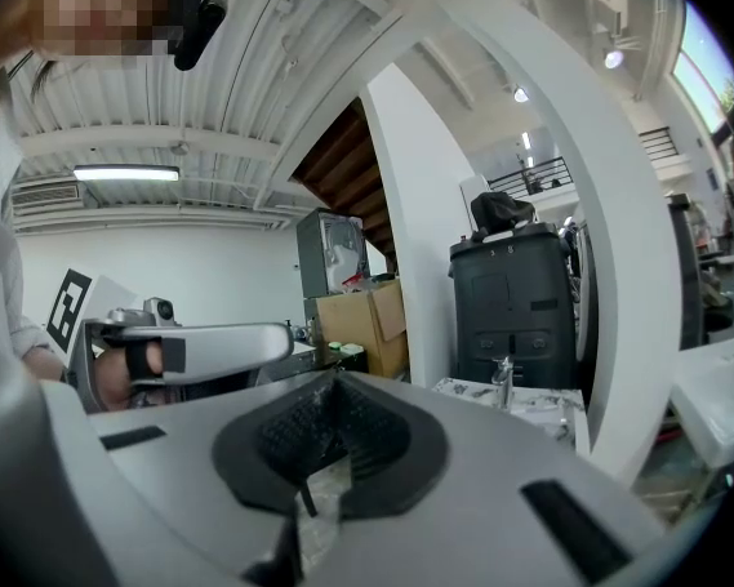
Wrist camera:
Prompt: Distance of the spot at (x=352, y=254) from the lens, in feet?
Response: 6.1 feet

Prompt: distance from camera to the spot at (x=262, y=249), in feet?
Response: 10.0 feet

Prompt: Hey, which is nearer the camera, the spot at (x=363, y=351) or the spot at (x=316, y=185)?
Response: The spot at (x=363, y=351)

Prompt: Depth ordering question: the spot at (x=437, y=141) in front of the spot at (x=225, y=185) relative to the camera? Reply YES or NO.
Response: YES

